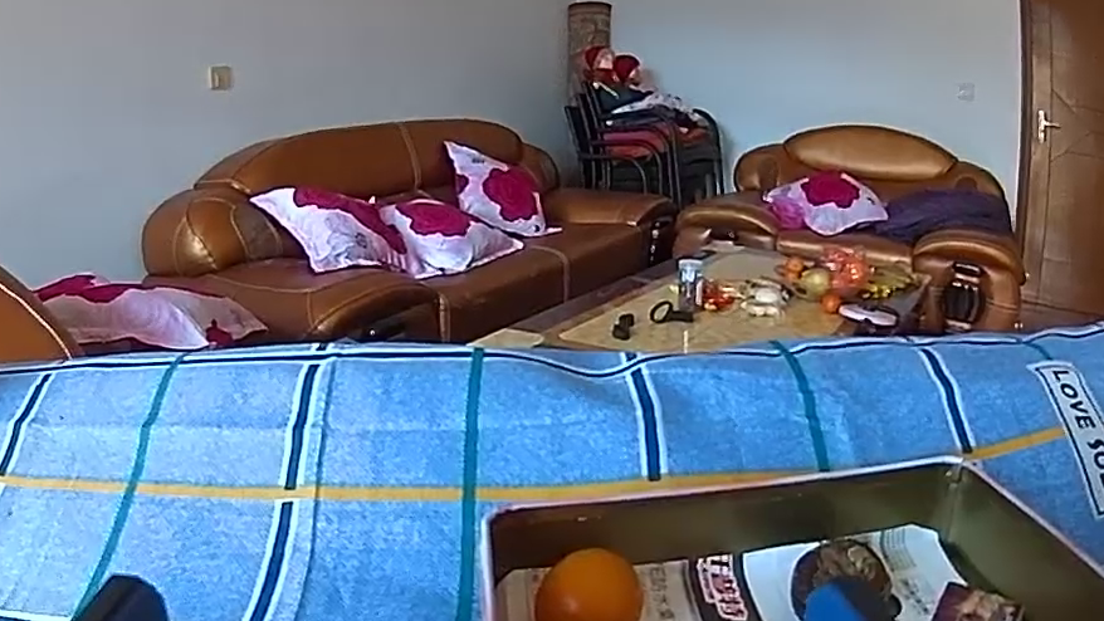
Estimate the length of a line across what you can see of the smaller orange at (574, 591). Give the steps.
True size ~ 3.6 cm
Edge pixels: (536, 589), (644, 597)
Size in pixels = sqrt((644 - 536)**2 + (597 - 589)**2) = 108 px
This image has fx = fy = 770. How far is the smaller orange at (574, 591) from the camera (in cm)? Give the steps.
Depth = focal length * true size / size in pixels = 770 * 3.6 / 108 = 25.7 cm
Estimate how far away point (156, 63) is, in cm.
231.0
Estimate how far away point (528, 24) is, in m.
3.910
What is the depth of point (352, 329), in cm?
196.9
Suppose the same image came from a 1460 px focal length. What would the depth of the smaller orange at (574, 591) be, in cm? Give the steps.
Depth = focal length * true size / size in pixels = 1460 * 3.6 / 108 = 48.7 cm
